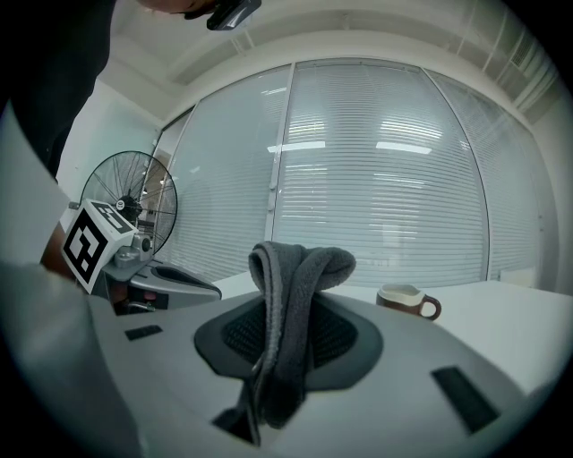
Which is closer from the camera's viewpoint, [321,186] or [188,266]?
[321,186]

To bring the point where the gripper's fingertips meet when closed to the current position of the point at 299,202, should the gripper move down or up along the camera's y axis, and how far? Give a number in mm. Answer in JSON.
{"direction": "up", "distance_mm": 146}

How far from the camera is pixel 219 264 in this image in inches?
24.36

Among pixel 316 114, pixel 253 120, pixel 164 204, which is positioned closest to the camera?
pixel 316 114

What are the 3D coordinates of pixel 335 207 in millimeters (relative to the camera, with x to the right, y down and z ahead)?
(177, -67, 492)

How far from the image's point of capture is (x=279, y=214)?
0.553 metres

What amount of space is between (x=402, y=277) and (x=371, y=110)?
0.760 m

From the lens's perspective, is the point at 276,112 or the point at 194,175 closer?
the point at 276,112

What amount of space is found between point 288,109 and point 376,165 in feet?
1.826

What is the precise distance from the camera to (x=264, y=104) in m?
0.668

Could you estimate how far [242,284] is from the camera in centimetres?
39.9

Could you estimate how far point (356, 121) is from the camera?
0.496 metres

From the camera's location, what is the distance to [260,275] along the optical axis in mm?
94

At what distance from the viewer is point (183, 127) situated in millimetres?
917

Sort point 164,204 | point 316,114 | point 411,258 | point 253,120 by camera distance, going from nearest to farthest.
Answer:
point 411,258
point 316,114
point 253,120
point 164,204

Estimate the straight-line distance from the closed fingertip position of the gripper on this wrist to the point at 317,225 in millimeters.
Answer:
417

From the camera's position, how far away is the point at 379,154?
1.494 feet

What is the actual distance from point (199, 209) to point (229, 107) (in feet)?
2.594

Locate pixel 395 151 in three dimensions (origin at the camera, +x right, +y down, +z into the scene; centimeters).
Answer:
(44.5, -30.9, 43.3)

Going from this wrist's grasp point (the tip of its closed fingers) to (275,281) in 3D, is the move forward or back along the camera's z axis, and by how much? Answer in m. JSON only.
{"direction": "back", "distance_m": 0.023}

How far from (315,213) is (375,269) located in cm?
30.5

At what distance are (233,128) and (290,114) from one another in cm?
37.5

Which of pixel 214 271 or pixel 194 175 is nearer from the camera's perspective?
pixel 214 271

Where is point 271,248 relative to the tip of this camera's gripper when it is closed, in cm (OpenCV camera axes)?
(-0.5, -3.7, -1.2)

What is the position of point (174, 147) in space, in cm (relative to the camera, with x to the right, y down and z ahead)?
(-104.9, -72.3, 91.2)

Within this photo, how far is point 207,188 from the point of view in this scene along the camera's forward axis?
2.285 feet

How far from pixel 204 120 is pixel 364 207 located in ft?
4.306
